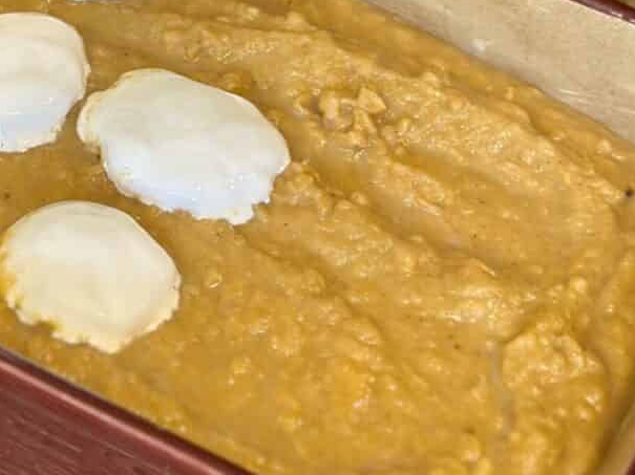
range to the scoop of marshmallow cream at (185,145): 0.552m
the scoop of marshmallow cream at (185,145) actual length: 0.050m
